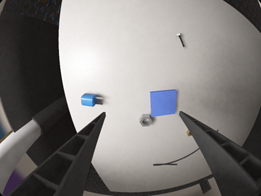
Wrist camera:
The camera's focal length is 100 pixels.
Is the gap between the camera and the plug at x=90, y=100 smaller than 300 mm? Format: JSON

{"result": true}

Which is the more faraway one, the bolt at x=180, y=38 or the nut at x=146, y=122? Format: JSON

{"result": "nut"}

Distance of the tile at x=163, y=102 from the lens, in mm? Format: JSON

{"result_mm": 205}

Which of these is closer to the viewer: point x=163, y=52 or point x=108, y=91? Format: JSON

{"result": "point x=163, y=52"}

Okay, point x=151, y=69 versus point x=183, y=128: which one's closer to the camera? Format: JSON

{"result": "point x=151, y=69"}

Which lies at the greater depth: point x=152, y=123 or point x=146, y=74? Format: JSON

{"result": "point x=152, y=123"}

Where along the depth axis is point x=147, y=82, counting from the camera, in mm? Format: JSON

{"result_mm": 199}

